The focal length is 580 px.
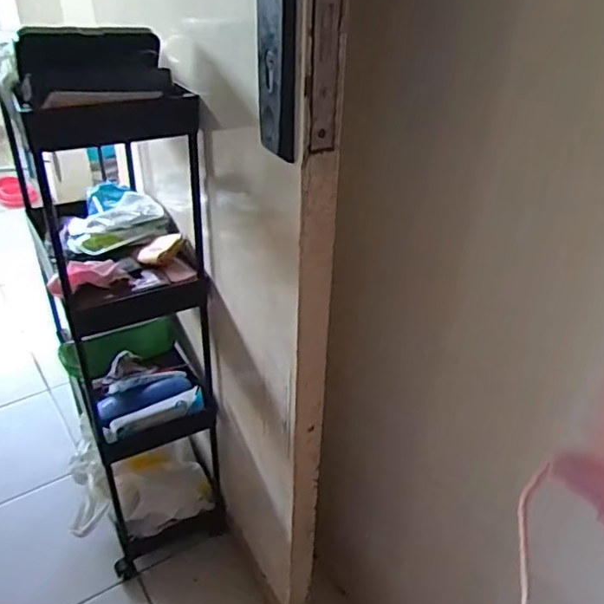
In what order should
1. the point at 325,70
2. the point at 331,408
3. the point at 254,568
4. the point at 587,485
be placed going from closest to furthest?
the point at 325,70 < the point at 587,485 < the point at 331,408 < the point at 254,568

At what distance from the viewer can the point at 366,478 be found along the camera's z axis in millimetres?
959

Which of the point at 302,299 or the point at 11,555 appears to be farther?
the point at 11,555

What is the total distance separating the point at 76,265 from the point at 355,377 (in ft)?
1.46

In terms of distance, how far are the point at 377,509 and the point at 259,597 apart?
0.965 ft

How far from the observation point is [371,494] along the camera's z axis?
0.95 m

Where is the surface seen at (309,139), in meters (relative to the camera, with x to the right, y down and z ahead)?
(0.006, -0.138, 0.500)

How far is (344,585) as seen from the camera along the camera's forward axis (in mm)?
1026

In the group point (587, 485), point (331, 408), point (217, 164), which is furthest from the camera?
point (331, 408)

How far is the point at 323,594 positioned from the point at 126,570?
371 millimetres

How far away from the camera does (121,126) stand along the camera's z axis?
696 mm

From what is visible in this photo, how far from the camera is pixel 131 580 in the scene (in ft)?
3.53

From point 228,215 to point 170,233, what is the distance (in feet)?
0.54

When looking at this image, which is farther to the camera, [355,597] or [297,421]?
[355,597]

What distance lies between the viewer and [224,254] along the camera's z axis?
808 mm

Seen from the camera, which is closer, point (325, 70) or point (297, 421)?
point (325, 70)

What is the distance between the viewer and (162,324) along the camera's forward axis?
103.3cm

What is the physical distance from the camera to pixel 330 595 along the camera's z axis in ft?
3.37

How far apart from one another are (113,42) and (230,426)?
0.60m

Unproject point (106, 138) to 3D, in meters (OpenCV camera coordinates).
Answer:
(-0.234, -0.195, 0.693)

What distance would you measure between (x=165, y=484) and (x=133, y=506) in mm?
67

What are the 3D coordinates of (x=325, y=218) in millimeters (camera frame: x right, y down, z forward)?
(22, -78, 546)

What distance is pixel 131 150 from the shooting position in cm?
105.8
